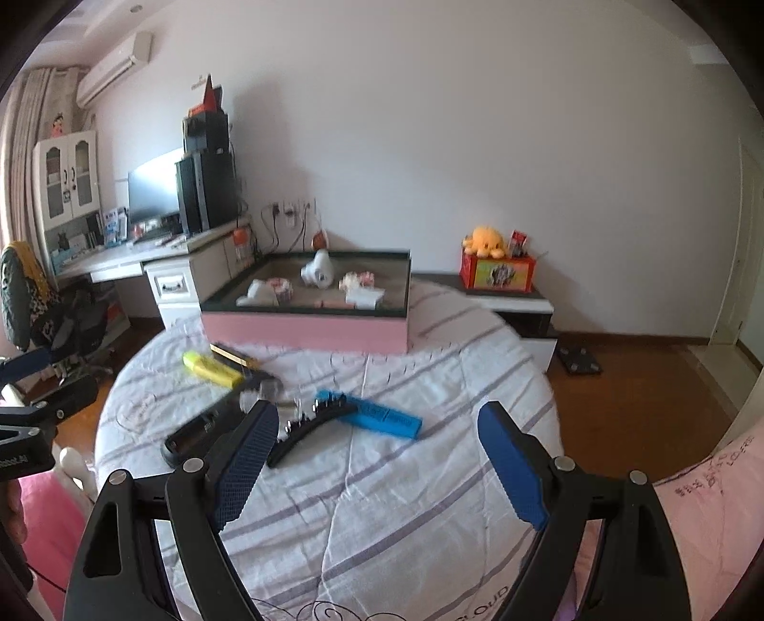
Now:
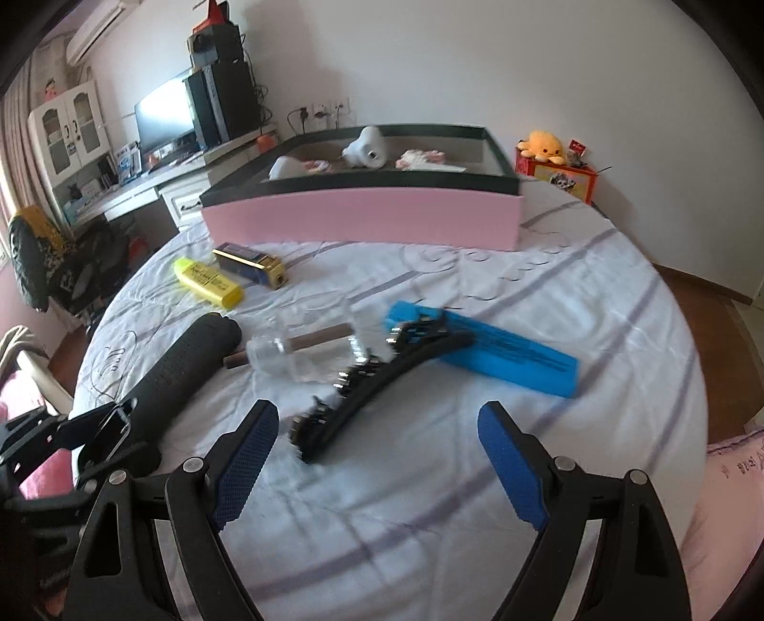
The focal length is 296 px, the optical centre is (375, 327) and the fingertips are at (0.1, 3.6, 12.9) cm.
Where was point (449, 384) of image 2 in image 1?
[345, 432]
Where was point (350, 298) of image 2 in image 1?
[298, 386]
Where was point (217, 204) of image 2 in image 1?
[212, 312]
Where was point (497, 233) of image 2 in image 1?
[394, 344]
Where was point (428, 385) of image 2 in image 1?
[333, 432]
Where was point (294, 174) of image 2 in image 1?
[265, 297]
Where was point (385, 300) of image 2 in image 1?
[316, 388]
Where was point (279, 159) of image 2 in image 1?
[255, 281]
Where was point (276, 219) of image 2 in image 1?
[252, 329]
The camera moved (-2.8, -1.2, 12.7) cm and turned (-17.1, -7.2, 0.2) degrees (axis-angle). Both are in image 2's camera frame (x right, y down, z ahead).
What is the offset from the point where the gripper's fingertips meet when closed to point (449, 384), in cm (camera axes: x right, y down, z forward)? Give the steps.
Same point in image 1: (345, 432)
Lens distortion: too large to triangulate
Depth ≈ 13.2 cm
Right of the camera = (x − centre x) × depth ÷ focal length = (449 − 375) × 13.2 ÷ 296 = 3.3 cm
Down from the camera = (y − centre y) × depth ÷ focal length = (384 − 327) × 13.2 ÷ 296 = 2.5 cm
From the fingertips = (right, down, depth) − fingertips = (3.3, 2.5, 13.2) − (0.1, 3.6, 12.9) = (3.2, -1.1, 0.3) cm
If I closed now, would that point be between the fingertips? maybe
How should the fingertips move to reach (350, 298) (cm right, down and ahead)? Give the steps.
Same point in image 1: (298, 386)
Lens distortion: too large to triangulate
Depth ≈ 18.0 cm
Right of the camera = (x − centre x) × depth ÷ focal length = (350 − 375) × 18.0 ÷ 296 = -1.5 cm
Down from the camera = (y − centre y) × depth ÷ focal length = (298 − 327) × 18.0 ÷ 296 = -1.8 cm
From the fingertips = (right, down, depth) − fingertips = (-1.5, -1.8, 18.0) − (0.1, 3.6, 12.9) = (-1.6, -5.4, 5.1) cm
If I closed now, would that point be between the fingertips? no
